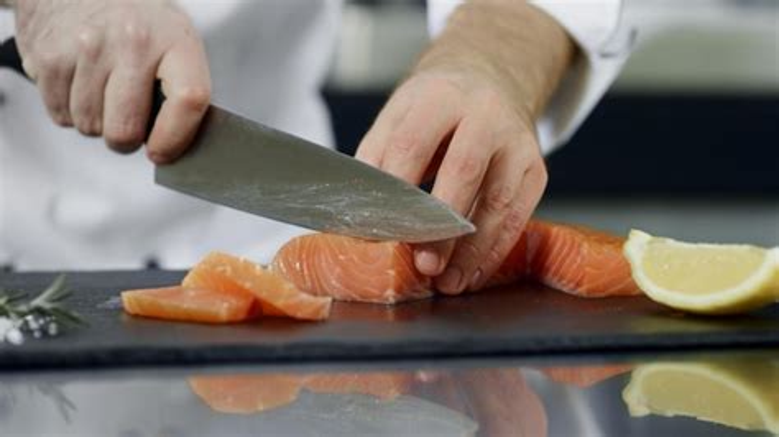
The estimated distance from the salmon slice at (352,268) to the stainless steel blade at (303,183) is 0.06 metres.
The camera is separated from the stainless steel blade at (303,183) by 1.42 metres.
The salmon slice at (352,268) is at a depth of 1.43 metres.
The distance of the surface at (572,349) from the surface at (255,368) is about 0.17 metres.
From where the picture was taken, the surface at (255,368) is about 1.28 metres away.
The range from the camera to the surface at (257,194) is 1.44 metres.
